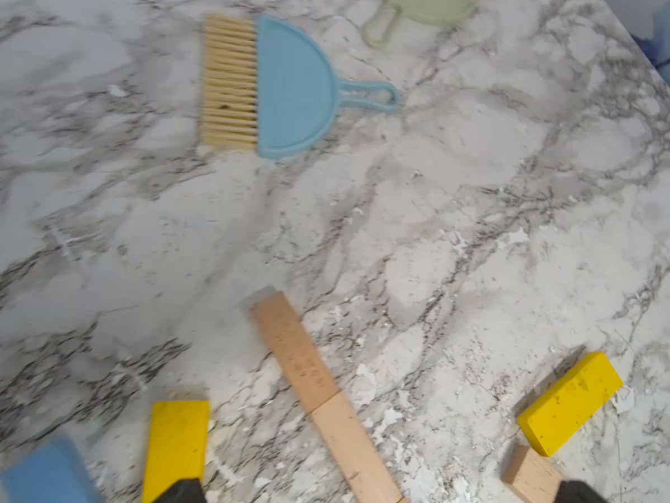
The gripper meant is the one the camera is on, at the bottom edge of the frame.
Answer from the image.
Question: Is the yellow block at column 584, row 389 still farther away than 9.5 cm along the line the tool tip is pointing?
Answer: Yes.

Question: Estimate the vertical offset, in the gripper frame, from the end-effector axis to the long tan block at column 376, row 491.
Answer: Down 13.1 cm.

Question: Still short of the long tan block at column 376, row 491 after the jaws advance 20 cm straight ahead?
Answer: No.

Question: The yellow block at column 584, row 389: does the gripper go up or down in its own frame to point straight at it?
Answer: Down.

